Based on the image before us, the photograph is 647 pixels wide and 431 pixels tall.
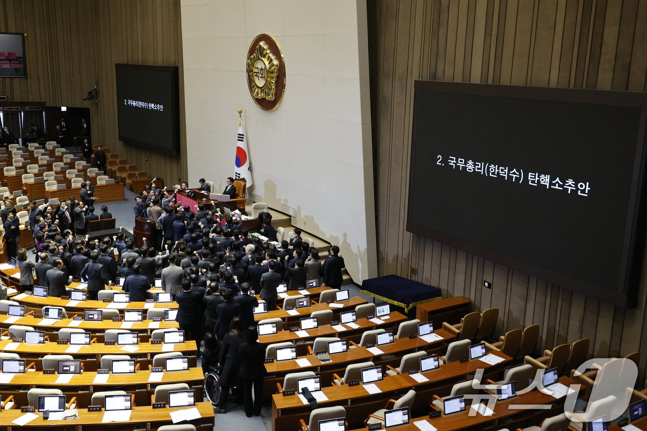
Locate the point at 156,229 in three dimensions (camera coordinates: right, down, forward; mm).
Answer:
(-3921, 337, 14164)

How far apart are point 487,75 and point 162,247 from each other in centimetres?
844

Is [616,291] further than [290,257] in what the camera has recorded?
No

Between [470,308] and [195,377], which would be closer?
[195,377]

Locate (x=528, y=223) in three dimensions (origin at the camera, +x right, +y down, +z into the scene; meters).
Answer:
(3.04, 0.12, 8.94)

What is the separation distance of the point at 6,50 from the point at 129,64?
586cm

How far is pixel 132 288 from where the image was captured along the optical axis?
9.52 m

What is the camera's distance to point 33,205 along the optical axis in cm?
1502

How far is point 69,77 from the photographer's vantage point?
23.6 m

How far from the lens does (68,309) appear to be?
943 centimetres

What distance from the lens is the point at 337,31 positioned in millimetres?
11875

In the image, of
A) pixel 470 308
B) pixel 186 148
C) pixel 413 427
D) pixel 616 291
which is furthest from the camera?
pixel 186 148

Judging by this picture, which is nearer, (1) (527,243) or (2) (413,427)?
(2) (413,427)

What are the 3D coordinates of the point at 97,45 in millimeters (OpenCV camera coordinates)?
(-8486, -6393, 22625)

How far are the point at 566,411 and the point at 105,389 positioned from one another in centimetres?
521

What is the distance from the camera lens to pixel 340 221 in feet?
41.9

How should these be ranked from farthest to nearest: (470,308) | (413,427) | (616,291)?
(470,308) → (616,291) → (413,427)

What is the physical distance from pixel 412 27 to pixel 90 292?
737cm

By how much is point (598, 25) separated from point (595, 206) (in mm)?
2396

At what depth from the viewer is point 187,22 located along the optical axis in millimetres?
17000

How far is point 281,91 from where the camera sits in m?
14.0

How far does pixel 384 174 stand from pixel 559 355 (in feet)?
17.0

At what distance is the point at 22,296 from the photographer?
32.2 feet
